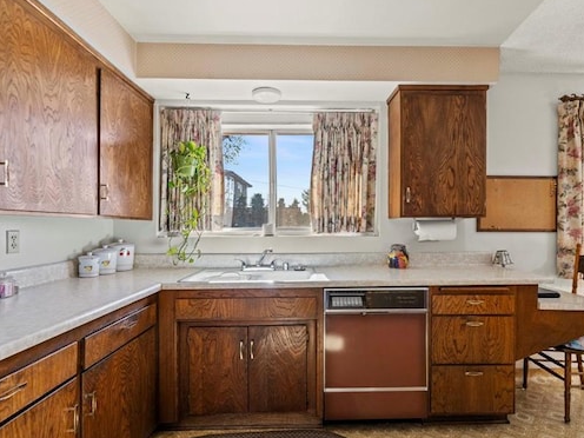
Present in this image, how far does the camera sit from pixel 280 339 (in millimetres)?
2158

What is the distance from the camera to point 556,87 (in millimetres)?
2864

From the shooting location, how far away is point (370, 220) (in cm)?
285

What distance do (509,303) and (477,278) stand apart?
23cm

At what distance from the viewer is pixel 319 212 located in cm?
288

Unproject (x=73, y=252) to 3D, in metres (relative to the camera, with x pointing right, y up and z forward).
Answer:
(-1.37, -0.22, 2.40)

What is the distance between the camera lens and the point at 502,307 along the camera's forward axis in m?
2.10

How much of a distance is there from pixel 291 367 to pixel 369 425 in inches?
23.8

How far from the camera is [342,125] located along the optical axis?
2876 millimetres

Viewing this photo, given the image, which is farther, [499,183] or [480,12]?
[499,183]

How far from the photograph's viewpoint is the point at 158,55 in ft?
8.04

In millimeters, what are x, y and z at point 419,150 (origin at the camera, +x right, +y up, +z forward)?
(885, 472, 2465)

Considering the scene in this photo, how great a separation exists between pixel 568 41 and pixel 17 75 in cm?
318

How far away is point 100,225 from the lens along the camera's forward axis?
8.91 ft

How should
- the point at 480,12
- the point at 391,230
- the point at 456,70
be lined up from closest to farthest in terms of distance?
the point at 480,12
the point at 456,70
the point at 391,230

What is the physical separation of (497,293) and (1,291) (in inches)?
100

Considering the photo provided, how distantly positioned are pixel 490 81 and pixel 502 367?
1845mm

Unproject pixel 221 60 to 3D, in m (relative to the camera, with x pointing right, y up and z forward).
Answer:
(-0.45, 1.03, 2.44)

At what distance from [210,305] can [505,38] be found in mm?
2475

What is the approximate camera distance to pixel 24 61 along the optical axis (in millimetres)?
1537

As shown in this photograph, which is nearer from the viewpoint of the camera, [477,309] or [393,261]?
[477,309]

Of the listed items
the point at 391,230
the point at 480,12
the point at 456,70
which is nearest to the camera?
the point at 480,12

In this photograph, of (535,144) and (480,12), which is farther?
(535,144)
